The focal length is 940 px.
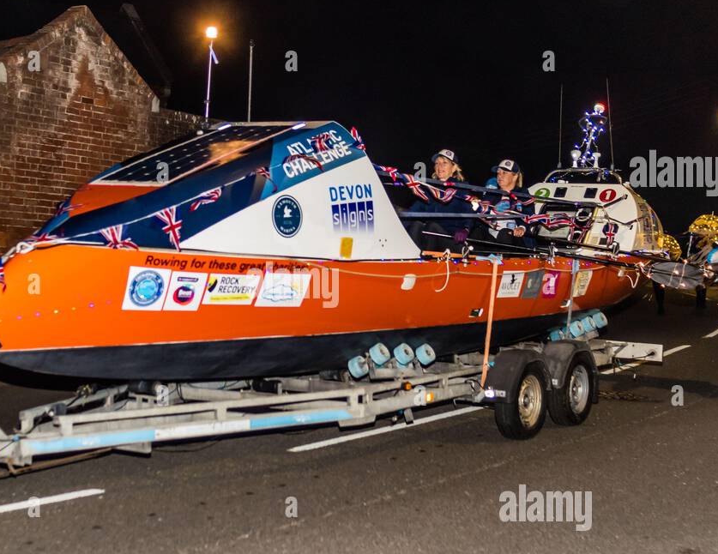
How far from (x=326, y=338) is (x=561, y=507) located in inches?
89.4

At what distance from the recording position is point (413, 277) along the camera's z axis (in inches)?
320

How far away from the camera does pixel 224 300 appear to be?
6.62 meters

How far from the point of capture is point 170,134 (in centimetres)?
1484

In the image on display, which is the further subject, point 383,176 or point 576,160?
point 576,160

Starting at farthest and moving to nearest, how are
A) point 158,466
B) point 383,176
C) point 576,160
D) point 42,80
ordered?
point 576,160 → point 42,80 → point 383,176 → point 158,466

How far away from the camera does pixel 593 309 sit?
39.4 feet

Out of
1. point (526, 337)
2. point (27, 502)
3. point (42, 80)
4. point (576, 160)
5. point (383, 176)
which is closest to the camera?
point (27, 502)

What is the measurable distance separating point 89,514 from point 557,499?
10.5 ft

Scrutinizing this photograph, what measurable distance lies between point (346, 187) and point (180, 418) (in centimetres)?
248

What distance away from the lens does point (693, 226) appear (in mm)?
57078

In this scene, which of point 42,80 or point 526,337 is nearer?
point 526,337

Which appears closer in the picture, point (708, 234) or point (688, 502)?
point (688, 502)

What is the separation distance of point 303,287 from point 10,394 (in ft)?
15.8

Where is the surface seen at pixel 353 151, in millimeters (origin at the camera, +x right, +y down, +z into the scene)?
(-49, -1064, 8047)

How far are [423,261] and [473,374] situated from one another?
1347 mm

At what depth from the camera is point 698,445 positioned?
28.6 feet

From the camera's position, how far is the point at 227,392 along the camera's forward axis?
7272 mm

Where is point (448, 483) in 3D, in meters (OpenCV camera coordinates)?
(0.66, 1.54, 6.98)

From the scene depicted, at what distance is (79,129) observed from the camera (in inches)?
524

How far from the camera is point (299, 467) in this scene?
23.7 ft

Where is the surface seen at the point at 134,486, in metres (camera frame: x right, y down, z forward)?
(-1.60, 1.49, 6.51)

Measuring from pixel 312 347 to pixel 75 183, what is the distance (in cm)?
712
